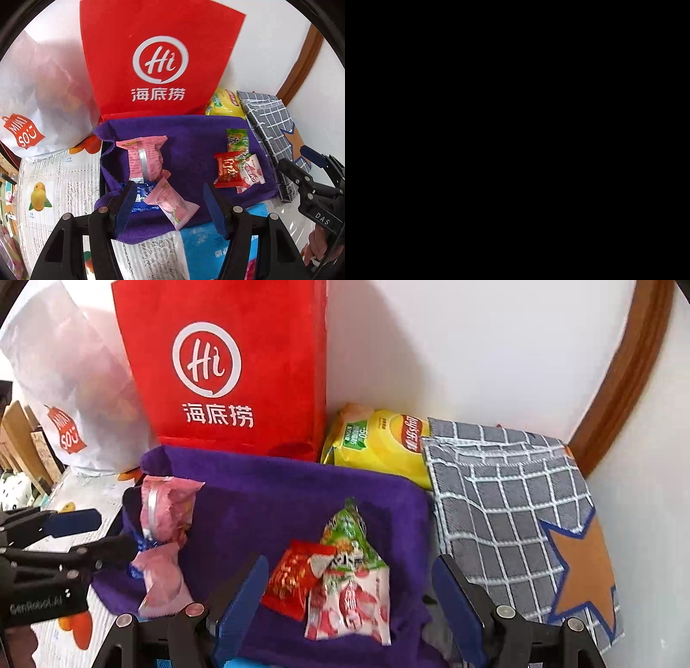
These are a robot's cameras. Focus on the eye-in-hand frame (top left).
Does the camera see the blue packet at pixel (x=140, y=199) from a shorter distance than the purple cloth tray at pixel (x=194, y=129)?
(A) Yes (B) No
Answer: (A) Yes
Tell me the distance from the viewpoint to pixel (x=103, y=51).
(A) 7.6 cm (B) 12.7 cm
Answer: (B) 12.7 cm
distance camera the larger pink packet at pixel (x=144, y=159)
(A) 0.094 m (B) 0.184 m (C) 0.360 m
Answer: (B) 0.184 m
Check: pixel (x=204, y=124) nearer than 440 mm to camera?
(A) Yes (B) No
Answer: (A) Yes
